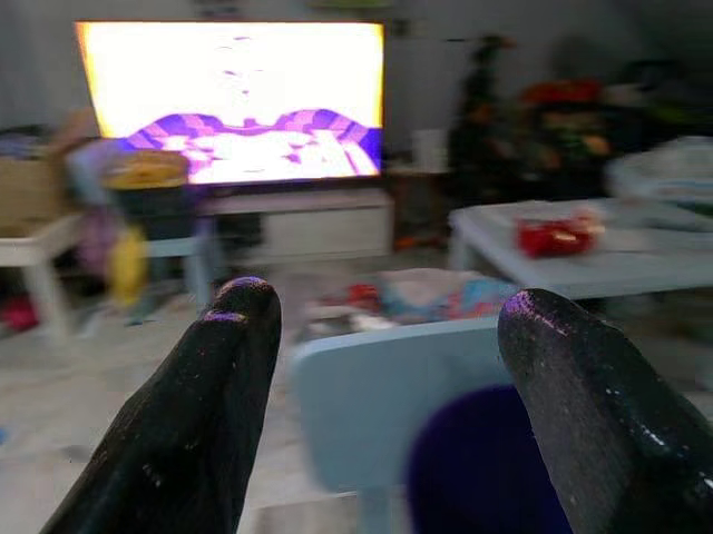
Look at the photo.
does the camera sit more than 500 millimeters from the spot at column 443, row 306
yes
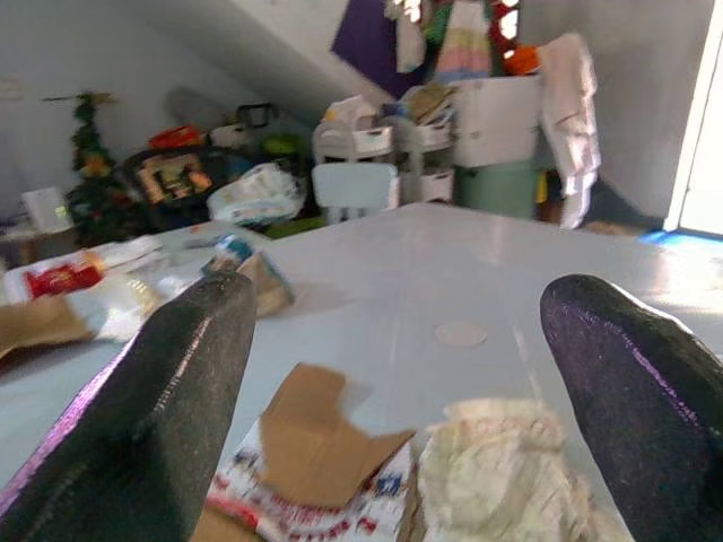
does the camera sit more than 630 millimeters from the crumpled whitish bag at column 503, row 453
no
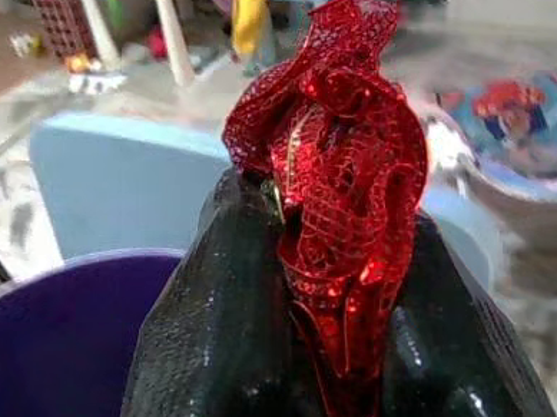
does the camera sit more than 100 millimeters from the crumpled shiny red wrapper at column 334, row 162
no
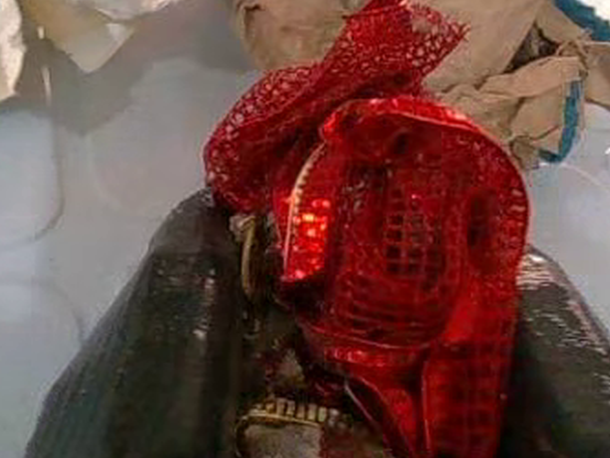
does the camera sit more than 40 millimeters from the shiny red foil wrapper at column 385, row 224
yes
